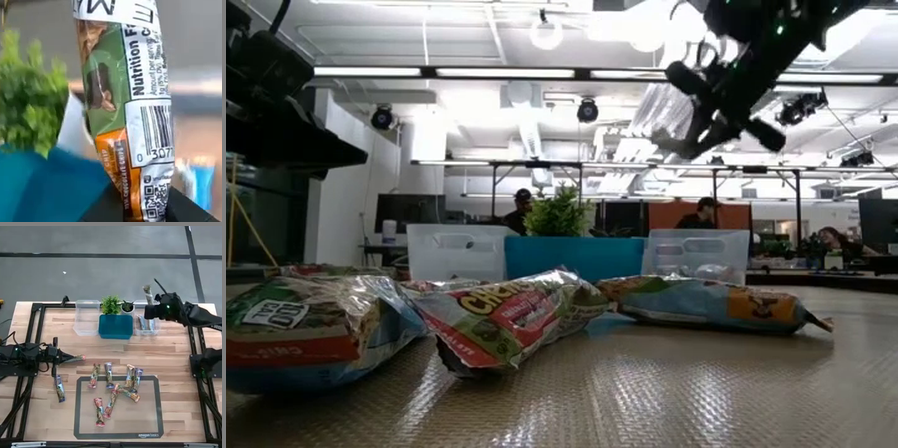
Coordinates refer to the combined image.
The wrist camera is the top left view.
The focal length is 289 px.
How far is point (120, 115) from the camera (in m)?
0.080
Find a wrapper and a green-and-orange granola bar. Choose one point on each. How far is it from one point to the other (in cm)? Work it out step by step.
Wrapper: at (143, 215), depth ≈ 8.1 cm
Green-and-orange granola bar: at (122, 106), depth ≈ 8.0 cm
Difference in the image plane ≈ 3.1 cm
Depth difference = 8.1 - 8.0 = 0.1 cm
Total distance = √(difference in the image plane² + depth difference²) = √(3.1² + 0.1²) = 3.1 cm
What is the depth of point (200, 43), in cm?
132.7
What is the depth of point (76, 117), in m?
0.322
